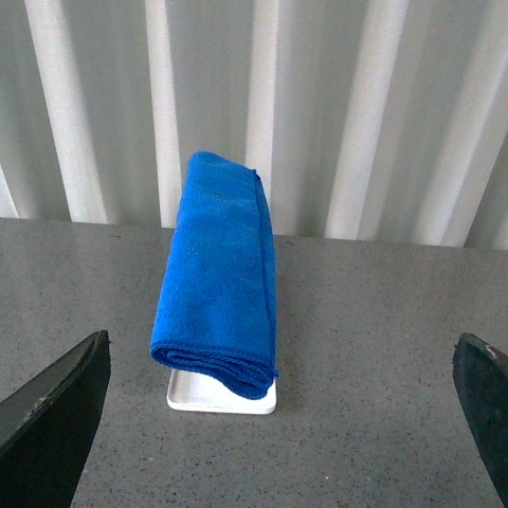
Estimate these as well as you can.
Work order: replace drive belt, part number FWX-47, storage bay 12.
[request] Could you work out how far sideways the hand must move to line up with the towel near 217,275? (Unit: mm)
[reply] left: 27mm
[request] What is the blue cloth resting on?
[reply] The blue cloth is resting on top of a white object.
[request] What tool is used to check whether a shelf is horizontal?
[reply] A spirit level.
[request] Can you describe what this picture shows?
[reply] A folded blue cloth is draped over a white object on a speckled grey surface, with a pale curtain behind it and two dark gripper fingers at the sides.
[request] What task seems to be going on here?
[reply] The gripper seems to be open and approaching the blue cloth, perhaps to pick it up.
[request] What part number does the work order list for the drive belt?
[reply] The work order lists part number FWX-47.
